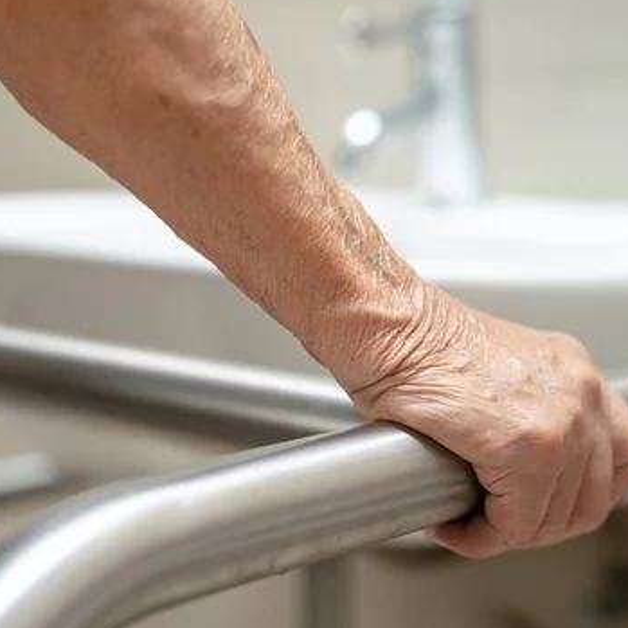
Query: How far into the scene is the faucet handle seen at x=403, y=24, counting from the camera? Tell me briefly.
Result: The estimated depth of the faucet handle seen at x=403, y=24 from the camera is 1.40 m.
